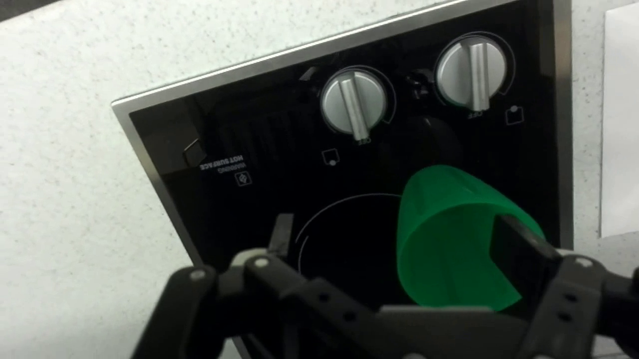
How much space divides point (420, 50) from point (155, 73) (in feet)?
0.57

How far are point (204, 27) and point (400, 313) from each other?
0.697 ft

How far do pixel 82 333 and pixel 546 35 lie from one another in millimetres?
455

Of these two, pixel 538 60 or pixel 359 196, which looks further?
pixel 359 196

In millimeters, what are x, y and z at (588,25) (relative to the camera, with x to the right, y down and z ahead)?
(158, -92, 218)

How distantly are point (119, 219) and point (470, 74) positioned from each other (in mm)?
283

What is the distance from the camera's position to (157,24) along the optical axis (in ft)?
0.77

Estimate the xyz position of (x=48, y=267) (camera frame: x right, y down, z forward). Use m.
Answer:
(-0.241, 0.077, 0.324)

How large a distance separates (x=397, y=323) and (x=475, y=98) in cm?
17.3

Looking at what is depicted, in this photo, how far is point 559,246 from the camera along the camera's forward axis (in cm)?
27.9

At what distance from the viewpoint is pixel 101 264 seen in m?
0.32

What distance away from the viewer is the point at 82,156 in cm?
27.9

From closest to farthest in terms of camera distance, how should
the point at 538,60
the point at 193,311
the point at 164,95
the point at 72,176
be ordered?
the point at 193,311
the point at 538,60
the point at 164,95
the point at 72,176

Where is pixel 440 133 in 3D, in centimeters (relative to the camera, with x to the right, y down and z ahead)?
(8.1, -3.1, 24.8)

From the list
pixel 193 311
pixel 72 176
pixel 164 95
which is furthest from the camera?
pixel 72 176

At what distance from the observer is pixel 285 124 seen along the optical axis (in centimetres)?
25.3

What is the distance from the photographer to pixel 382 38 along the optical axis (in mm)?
224

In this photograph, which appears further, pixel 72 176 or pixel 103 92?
pixel 72 176

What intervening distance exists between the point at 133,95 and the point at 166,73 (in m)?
0.03

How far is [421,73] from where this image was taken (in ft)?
0.76

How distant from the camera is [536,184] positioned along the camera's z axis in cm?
26.0

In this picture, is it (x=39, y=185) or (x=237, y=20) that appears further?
(x=39, y=185)

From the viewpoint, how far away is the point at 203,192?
28.1 cm
